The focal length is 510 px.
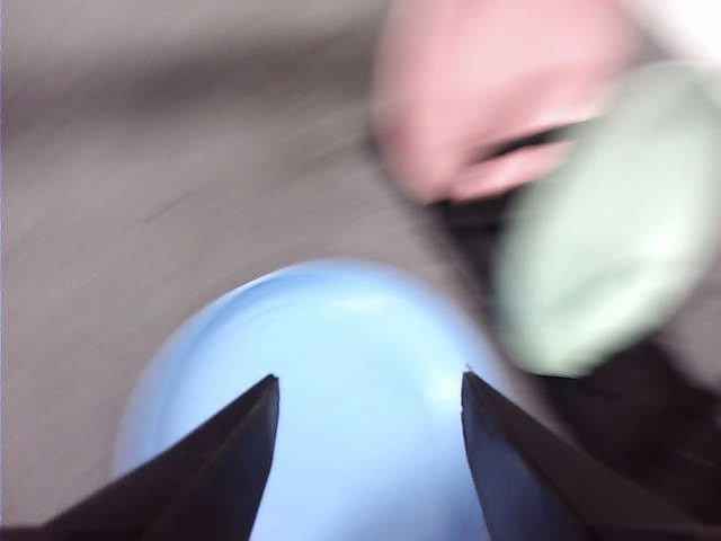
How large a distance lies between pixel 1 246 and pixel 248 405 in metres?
0.256

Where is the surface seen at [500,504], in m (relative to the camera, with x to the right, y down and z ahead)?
(0.024, 0.044, 0.095)

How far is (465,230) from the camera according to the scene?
14.37 inches

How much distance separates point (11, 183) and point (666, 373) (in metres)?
0.449

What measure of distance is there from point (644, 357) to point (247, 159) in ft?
1.053

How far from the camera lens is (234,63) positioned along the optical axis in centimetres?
38.9

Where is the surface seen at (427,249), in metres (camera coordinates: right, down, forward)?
(0.042, -0.014, 0.365)

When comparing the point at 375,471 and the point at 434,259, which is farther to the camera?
the point at 434,259

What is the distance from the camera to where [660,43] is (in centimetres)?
58.5

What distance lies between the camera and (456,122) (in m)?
0.300

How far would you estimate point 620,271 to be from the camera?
36.6 cm

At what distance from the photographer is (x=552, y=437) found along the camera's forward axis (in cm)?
8.9

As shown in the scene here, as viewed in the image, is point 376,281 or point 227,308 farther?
point 376,281

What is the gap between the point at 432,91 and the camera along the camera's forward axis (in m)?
0.298

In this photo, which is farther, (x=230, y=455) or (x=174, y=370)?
(x=174, y=370)

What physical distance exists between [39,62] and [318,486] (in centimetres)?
32.5

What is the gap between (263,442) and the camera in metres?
0.107
